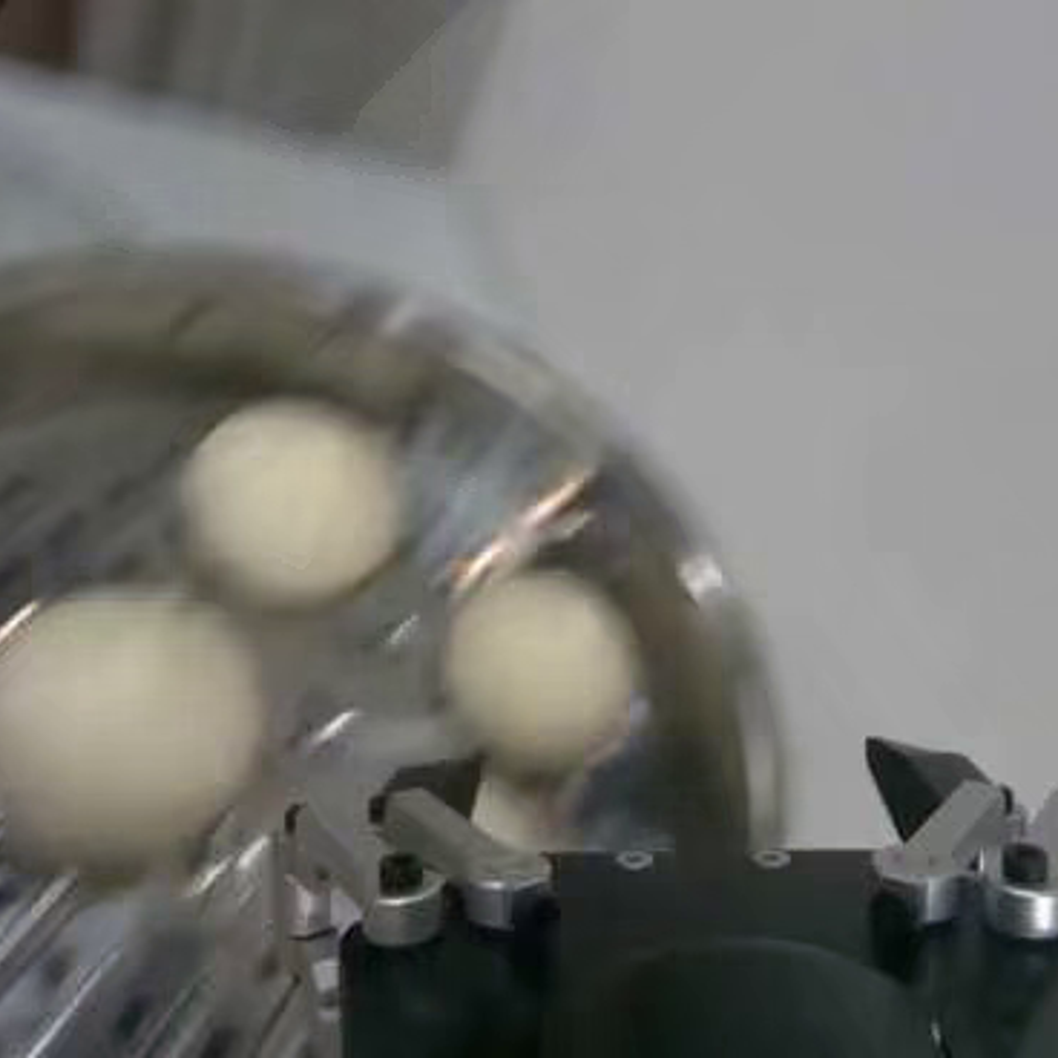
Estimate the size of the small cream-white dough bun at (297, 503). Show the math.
Real size ≈ 7.5 cm
Opposite edges: (182, 503), (401, 503)
Size in the image = 401 − 182 = 219 px
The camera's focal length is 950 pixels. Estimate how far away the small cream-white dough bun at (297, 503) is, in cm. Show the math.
Depth = focal length × real size / size in the image = 950 × 7.5 / 219 = 32.5 cm
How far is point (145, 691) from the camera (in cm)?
25.0
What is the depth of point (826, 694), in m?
0.576
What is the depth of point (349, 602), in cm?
35.3
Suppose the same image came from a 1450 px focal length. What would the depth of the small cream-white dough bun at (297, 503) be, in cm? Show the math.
Depth = focal length × real size / size in the image = 1450 × 7.5 / 219 = 49.7 cm
